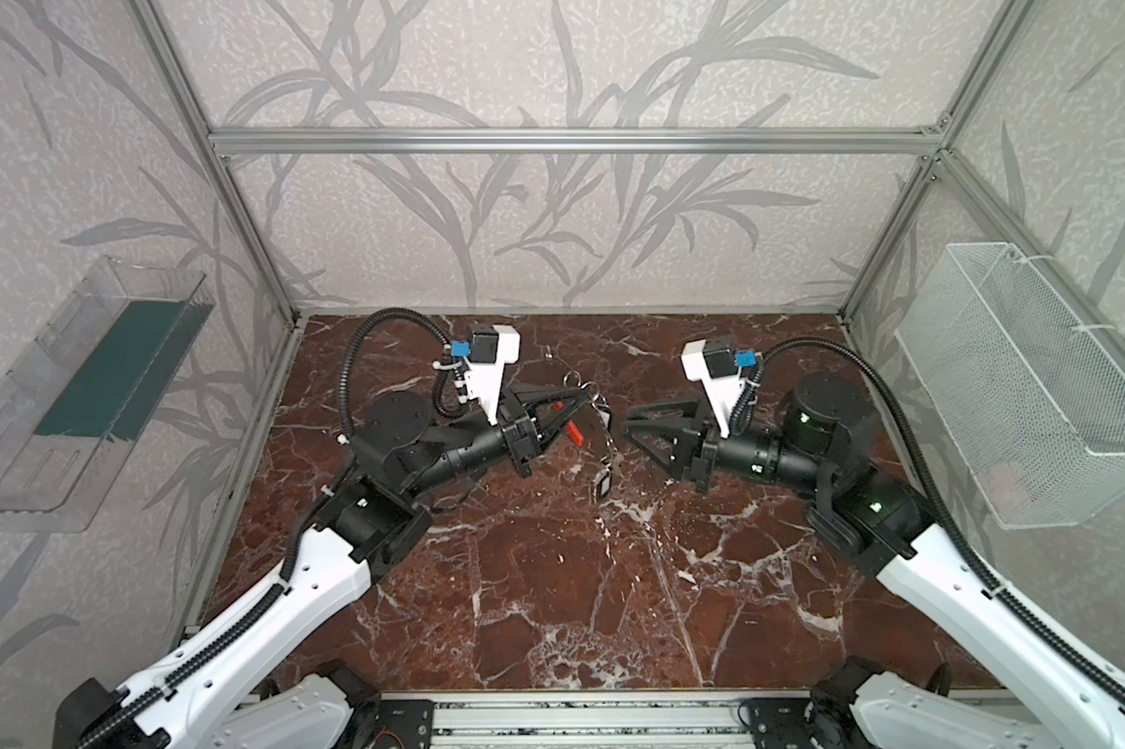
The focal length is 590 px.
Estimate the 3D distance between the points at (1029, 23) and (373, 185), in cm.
102.2
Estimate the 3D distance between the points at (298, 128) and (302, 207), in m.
0.160
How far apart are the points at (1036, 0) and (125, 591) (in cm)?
147.7
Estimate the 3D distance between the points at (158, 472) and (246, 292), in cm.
39.5
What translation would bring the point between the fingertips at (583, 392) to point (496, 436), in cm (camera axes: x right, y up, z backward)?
-8.8, -4.1, 4.6
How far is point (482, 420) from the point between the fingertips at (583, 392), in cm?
11.3
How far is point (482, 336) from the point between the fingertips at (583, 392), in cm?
13.3
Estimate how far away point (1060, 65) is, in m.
0.780
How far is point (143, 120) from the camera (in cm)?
84.1
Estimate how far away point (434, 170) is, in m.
1.038
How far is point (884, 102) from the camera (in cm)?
94.8
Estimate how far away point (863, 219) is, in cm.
112.2
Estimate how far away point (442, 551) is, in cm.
90.8
